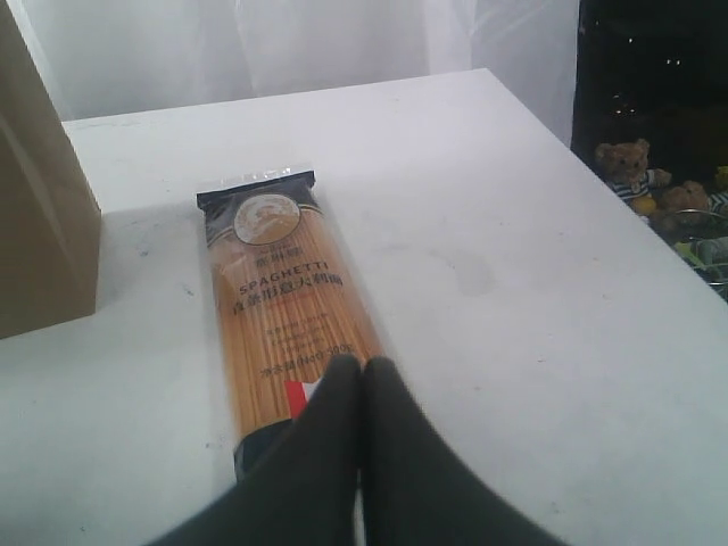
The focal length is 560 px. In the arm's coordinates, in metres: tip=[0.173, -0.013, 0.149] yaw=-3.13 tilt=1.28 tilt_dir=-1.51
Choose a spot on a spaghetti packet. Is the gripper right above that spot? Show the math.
Spaghetti packet: pixel (291, 312)
Spot straight below the gripper: below the picture
Gap right in the picture ≈ -0.059 m
Gap up in the picture ≈ 0.168 m
Picture right, in the arm's axes = (cos(yaw), sin(yaw)) = (cos(-3.13), sin(-3.13)) = (-1.000, -0.012)
Picture up, in the arm's axes = (-sin(yaw), cos(yaw)) = (0.012, -1.000)
Move = gap right × picture right + gap up × picture up = -0.059 × (-1.000, -0.012) + 0.168 × (0.012, -1.000) = (0.061, -0.167) m
Goal = tip + move = (0.173, -0.013) + (0.061, -0.167) = (0.234, -0.180) m
Length of the move = √(0.061² + (-0.167)²) = 0.178 m
Lined up (within 0.02 m)? 0.178 ≥ 0.02, so no
